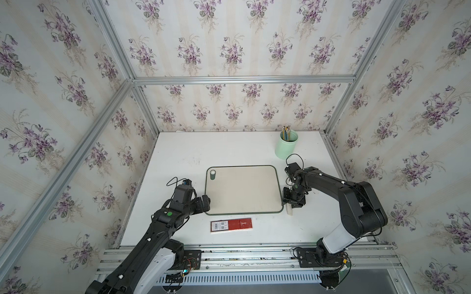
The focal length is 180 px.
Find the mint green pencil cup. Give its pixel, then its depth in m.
(286, 144), 0.988 m
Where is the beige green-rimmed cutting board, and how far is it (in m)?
(240, 189), 0.945 m
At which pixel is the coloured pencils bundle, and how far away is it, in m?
(286, 130), 0.995 m
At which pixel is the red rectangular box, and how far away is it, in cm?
(237, 224), 82.6 cm
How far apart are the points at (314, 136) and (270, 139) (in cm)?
32.2
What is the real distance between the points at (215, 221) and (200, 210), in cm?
15.3
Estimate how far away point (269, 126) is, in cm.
124.7
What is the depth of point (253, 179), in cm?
98.9
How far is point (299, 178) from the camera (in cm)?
69.7
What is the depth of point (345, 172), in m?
1.088
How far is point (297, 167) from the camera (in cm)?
79.0
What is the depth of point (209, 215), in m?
0.866
